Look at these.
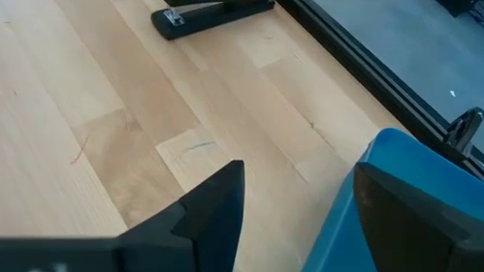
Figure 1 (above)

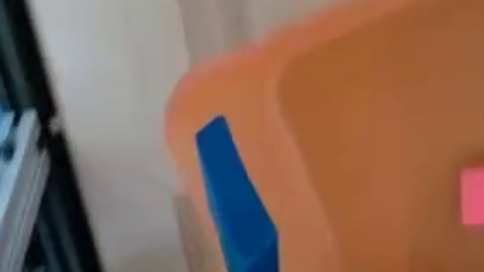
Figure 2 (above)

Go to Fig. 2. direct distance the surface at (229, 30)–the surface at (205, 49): 1.2 centimeters
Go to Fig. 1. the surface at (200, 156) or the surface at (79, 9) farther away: the surface at (79, 9)
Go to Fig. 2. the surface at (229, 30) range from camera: 20.7 centimeters
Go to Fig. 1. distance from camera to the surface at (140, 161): 25.4 centimeters
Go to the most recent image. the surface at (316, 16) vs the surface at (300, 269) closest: the surface at (316, 16)
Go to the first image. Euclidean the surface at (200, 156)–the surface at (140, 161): 4.8 centimeters
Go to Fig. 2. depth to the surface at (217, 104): 21.7 centimeters
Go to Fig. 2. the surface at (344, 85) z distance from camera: 19.8 centimeters
